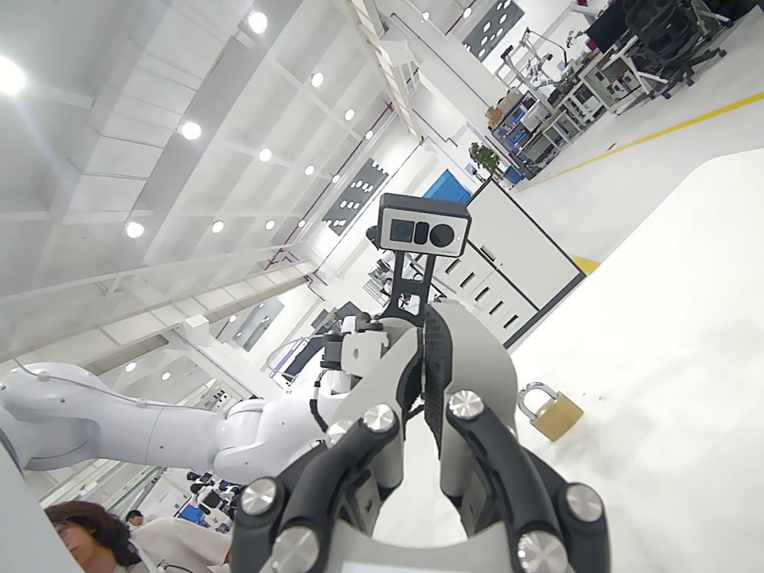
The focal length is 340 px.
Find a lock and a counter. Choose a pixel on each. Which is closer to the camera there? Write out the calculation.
Lock: pixel (553, 414), depth ≈ 32.9 cm
Counter: pixel (725, 428), depth ≈ 20.8 cm
Comparison: 20.8 < 32.9
Closer: counter
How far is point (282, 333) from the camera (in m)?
5.811
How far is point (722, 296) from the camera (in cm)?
27.9
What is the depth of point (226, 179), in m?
4.328
